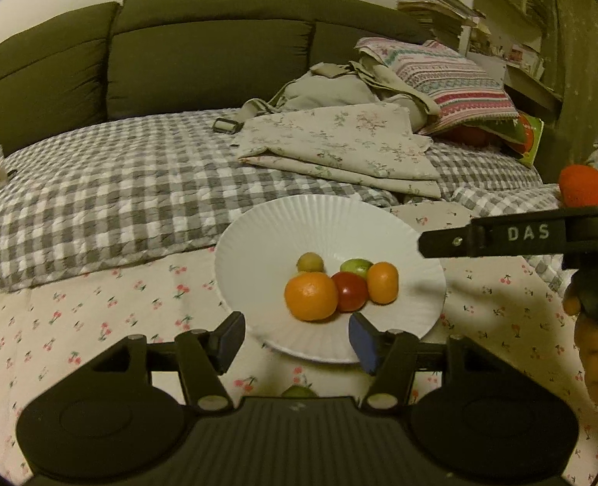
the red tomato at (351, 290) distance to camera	0.24 metres
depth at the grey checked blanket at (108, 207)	0.27 metres
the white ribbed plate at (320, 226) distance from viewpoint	0.32 metres
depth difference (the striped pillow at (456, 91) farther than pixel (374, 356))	0.39 metres
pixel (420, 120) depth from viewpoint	0.51 metres
